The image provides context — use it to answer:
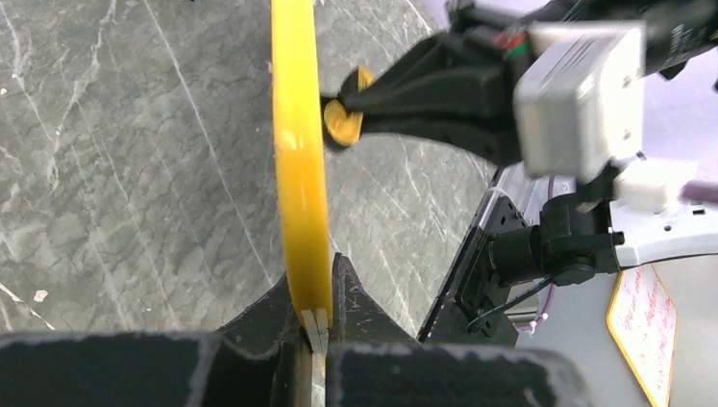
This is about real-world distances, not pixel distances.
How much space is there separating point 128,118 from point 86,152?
0.039 meters

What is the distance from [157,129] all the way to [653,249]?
440 millimetres

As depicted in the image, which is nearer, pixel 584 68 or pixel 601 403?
pixel 584 68

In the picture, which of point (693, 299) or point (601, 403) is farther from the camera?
point (693, 299)

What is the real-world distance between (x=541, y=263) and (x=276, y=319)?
0.437 m

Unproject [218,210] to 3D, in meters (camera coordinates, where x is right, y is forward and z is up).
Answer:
(-0.109, 0.319, -0.005)

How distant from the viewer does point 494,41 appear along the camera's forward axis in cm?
19.9

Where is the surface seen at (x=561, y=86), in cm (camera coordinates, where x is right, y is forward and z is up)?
(6.6, 13.8, 3.8)

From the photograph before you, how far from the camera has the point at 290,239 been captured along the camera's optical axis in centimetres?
6.8

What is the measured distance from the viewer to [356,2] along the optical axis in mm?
513

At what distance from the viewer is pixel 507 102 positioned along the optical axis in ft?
0.642

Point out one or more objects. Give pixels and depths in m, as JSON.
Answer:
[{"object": "whiteboard", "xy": [300, 153], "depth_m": 0.065}]

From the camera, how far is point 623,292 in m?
0.761

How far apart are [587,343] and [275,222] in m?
0.544

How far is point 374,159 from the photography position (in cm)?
45.0

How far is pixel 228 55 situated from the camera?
367 mm

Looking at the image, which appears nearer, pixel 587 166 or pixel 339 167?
pixel 587 166

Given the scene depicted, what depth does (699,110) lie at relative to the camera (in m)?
0.590
